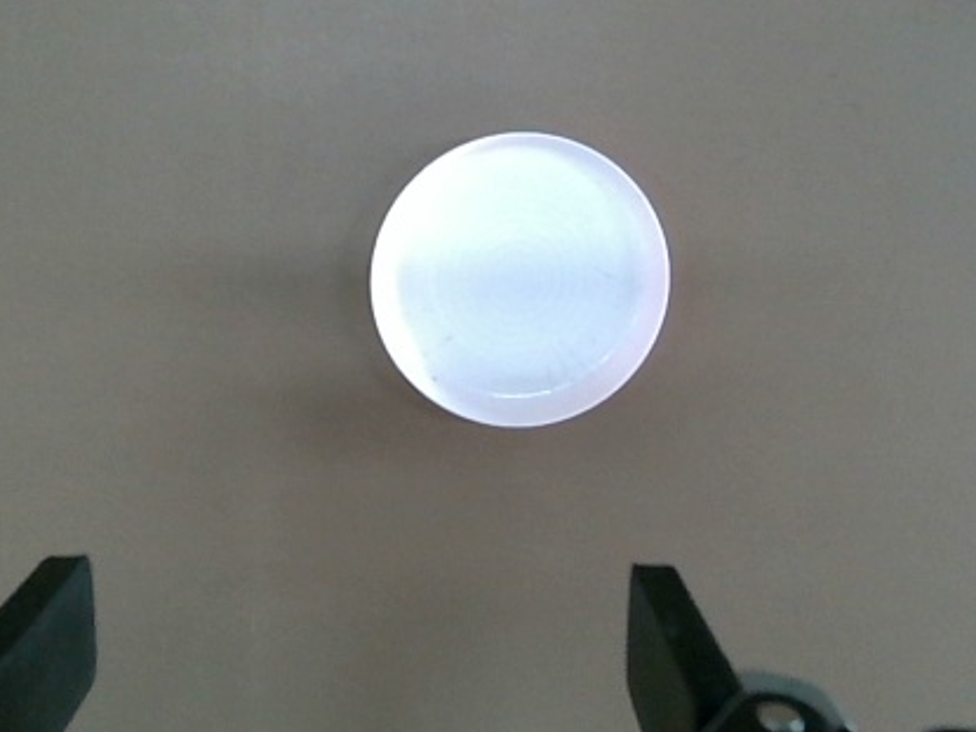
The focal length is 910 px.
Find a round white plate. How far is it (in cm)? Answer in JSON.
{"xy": [520, 262], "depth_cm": 57.3}
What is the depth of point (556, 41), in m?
0.559
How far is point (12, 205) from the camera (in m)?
0.566
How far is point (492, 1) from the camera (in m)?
0.555
